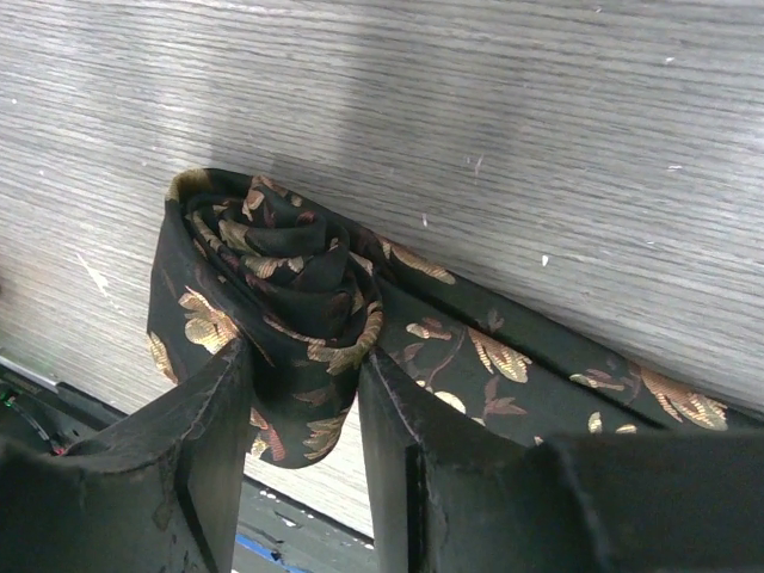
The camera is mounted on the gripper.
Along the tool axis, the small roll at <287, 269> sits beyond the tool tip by 1 cm.
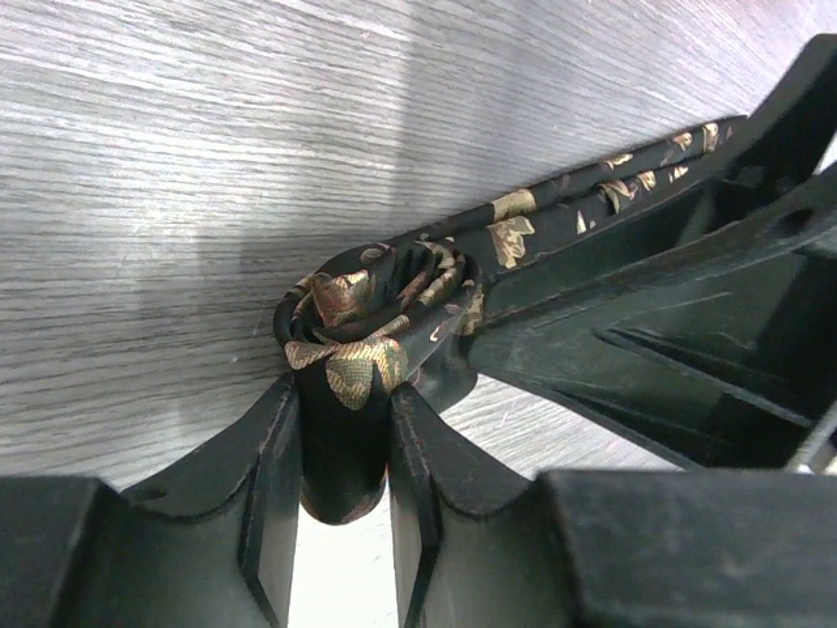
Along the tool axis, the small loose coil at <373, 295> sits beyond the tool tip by 1 cm.
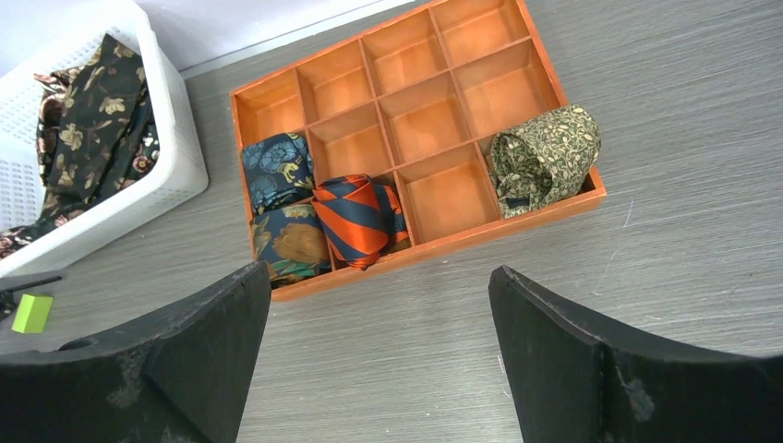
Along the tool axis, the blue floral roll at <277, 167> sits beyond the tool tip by 23 cm.
